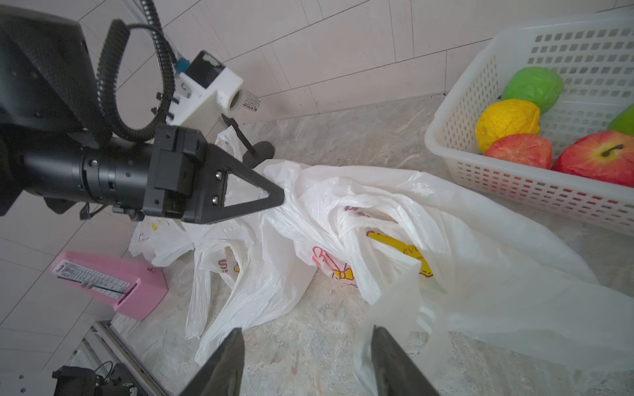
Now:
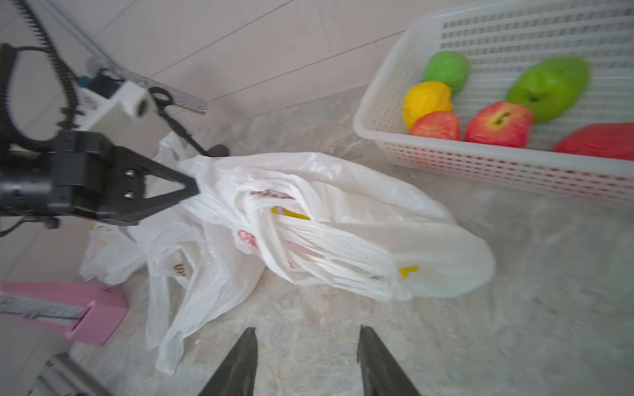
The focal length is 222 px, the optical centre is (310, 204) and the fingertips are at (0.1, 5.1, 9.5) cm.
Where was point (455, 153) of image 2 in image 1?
[548, 184]
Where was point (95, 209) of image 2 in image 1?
[182, 212]
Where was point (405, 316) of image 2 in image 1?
[466, 353]
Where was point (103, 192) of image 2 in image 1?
[191, 194]
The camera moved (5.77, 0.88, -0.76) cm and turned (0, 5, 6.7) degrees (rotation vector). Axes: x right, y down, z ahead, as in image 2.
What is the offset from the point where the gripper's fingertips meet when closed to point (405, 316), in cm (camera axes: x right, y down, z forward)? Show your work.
Same point in image 1: (466, 353)
Lens distortion: small
With the camera's turn undone = (466, 353) rotated by (0, -5, -6.7) degrees = (454, 327)
Shift in x = 454 - 405 = 49 px
Pixels from centre = 454 - 310 = 144 px
Depth = (focal length · move right - pixels from centre · move ahead) / shift = (222 · 5.77 - 144 · (-0.76)) / 49 = (1280.94 - (-109.44)) / 49 = 1390.38 / 49 = 28.4 cm
Right of the camera ≈ 12.2 cm
Down from the camera ≈ 13.4 cm
From the fingertips = (right, down, depth) - fingertips = (12.2, 13.4, 28.4) - (0.1, 5.1, 9.5) = (12.1, 8.3, 18.9) cm
Between the fingers? no
